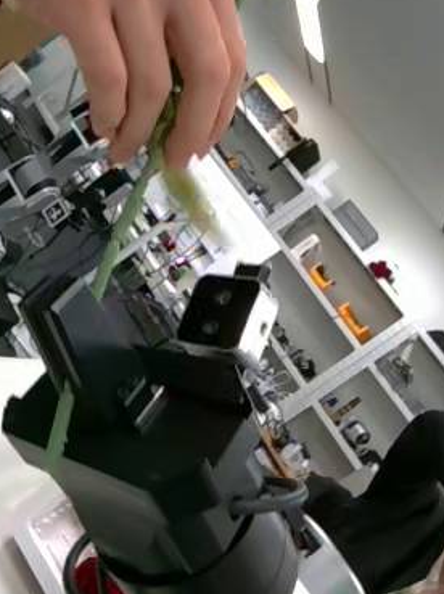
I'd like to know the distance between point <349, 446> and point <338, 155>. I need it in cm. Roughly is fine.
251 cm
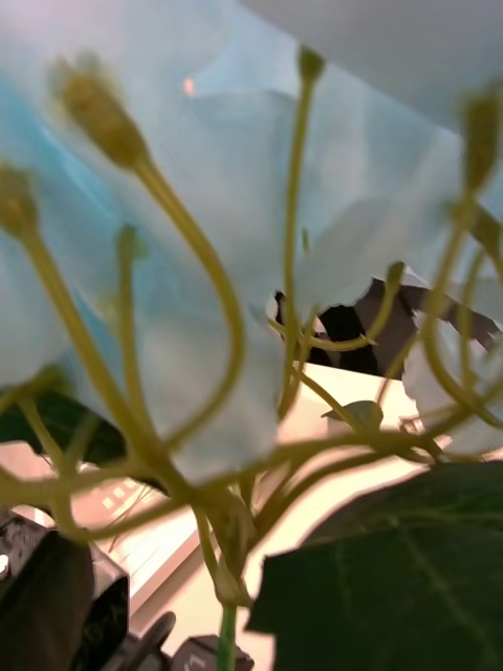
I'd like to know the distance between point <339, 492> and point <307, 413>. I need it in cm. Roughly is fine.
18 cm
